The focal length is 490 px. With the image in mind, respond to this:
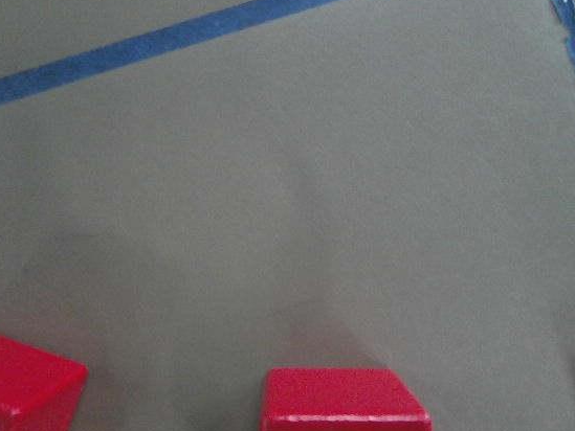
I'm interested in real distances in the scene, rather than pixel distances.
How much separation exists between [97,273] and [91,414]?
0.055 metres

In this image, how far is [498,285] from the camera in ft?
0.628

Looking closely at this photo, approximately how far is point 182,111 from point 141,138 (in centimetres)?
1.9

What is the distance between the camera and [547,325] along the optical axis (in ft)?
0.625

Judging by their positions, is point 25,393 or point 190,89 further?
point 190,89

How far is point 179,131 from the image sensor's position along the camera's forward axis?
194 mm

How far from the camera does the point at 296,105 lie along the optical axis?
7.66 inches

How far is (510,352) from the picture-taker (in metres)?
0.190

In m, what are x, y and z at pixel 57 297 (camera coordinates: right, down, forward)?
(-0.090, 0.032, 0.190)

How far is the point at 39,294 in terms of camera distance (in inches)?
7.47

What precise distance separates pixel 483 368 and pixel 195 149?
0.142 m

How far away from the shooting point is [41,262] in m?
0.190

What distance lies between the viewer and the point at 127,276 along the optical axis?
7.50 inches

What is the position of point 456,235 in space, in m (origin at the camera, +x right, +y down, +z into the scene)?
(0.067, 0.008, 0.192)

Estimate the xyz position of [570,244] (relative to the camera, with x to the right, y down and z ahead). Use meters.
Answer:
(0.112, 0.011, 0.192)

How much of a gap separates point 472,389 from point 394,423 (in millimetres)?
66

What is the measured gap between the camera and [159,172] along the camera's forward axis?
193mm

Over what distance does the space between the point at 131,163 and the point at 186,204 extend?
1.07 inches

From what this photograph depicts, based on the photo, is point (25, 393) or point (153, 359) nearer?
point (25, 393)

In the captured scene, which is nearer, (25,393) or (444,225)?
(25,393)

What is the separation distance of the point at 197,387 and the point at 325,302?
0.195 feet
